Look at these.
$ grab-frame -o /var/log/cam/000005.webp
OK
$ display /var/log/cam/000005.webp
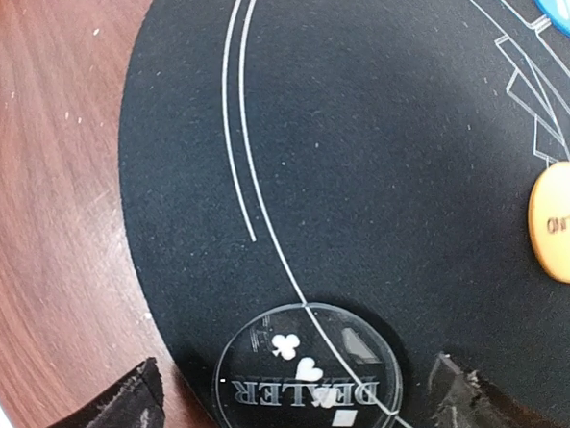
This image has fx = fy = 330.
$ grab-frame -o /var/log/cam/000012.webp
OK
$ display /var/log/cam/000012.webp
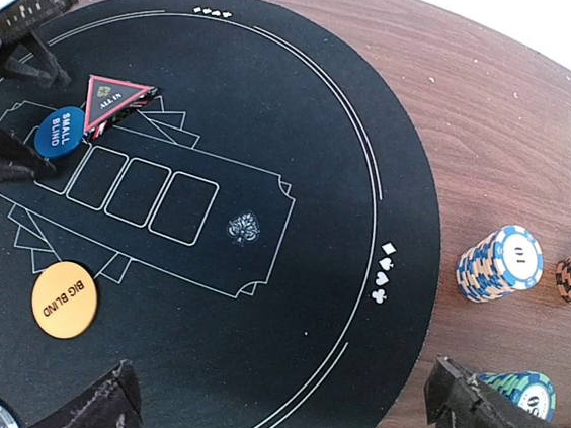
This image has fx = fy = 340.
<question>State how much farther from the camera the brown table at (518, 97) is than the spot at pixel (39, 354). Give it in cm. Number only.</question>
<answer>13.8</answer>
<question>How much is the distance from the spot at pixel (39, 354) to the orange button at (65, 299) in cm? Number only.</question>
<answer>4.3</answer>
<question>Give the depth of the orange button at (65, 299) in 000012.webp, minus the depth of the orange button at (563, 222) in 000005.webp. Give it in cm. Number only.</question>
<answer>8.3</answer>
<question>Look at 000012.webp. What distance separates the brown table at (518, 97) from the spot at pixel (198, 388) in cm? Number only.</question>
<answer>40.2</answer>
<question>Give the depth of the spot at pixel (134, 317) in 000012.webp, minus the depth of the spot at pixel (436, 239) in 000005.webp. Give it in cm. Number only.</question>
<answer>8.1</answer>
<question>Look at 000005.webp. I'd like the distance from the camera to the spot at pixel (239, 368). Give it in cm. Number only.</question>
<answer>10.0</answer>
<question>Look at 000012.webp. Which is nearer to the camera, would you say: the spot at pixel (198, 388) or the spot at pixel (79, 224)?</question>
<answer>spot at pixel (198, 388)</answer>
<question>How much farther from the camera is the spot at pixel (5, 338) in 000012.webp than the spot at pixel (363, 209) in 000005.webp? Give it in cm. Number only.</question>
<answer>5.8</answer>
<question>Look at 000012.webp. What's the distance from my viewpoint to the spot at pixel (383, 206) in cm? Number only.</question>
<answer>22.8</answer>
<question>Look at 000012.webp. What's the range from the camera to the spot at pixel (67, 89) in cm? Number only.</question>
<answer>24.6</answer>
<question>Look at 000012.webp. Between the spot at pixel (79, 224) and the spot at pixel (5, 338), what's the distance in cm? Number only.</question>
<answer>9.8</answer>
